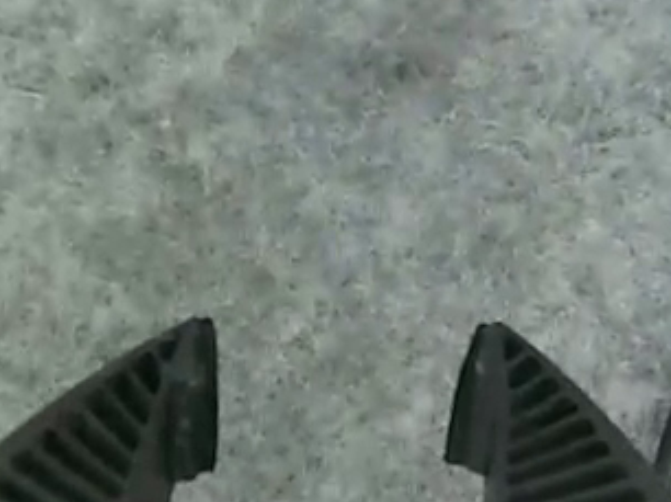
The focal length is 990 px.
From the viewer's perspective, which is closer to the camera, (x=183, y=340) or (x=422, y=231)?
(x=183, y=340)

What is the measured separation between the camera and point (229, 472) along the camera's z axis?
0.482 feet

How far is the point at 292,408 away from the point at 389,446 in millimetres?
16

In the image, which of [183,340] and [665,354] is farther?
[665,354]

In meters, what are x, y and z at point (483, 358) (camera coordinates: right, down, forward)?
(0.018, 0.013, 0.122)

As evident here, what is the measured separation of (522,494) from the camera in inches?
3.97

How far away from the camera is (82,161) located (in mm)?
145

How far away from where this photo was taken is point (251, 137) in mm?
149

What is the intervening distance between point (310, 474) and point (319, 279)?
0.029 m

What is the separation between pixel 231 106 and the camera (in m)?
0.149

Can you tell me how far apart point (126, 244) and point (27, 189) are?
1.6 cm

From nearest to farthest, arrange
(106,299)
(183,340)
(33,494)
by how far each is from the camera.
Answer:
(33,494), (183,340), (106,299)

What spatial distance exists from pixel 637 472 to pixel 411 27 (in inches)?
3.11

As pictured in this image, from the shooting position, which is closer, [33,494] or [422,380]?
[33,494]

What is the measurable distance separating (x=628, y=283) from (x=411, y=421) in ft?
0.133

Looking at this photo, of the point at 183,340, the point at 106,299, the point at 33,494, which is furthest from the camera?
the point at 106,299

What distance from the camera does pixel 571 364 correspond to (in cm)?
15.7

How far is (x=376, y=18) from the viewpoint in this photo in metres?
0.154

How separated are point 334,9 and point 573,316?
60 millimetres

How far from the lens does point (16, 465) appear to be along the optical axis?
9.8 cm

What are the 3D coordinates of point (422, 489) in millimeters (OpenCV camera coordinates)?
(13, 35, 152)

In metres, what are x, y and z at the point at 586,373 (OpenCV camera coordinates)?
(0.038, 0.019, 0.158)

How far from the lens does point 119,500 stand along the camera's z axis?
3.84 inches
